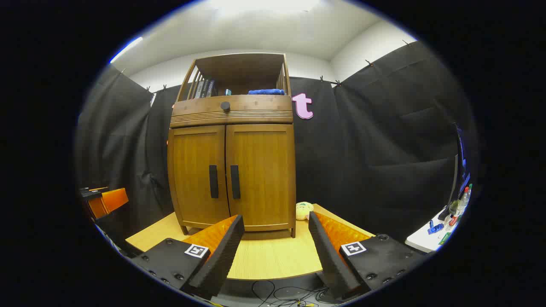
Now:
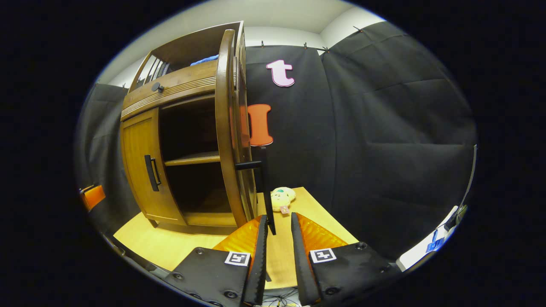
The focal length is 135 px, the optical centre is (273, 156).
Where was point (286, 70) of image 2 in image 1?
[307, 104]
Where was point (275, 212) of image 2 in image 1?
[299, 220]
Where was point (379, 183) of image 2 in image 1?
[379, 196]
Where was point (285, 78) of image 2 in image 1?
[306, 111]
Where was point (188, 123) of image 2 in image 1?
hidden
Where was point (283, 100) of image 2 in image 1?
[303, 131]
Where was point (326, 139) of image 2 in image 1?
[336, 163]
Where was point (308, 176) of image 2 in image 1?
[320, 195]
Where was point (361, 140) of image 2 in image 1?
[364, 163]
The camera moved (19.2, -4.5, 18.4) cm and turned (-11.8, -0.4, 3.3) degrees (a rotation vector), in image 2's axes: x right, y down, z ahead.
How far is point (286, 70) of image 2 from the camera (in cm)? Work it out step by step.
Same point in image 1: (307, 104)
Lens distortion: too large to triangulate
Estimated depth ≈ 91.0 cm
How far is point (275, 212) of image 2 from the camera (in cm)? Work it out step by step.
Same point in image 1: (299, 220)
Lens distortion: too large to triangulate
Estimated depth ≈ 69.7 cm
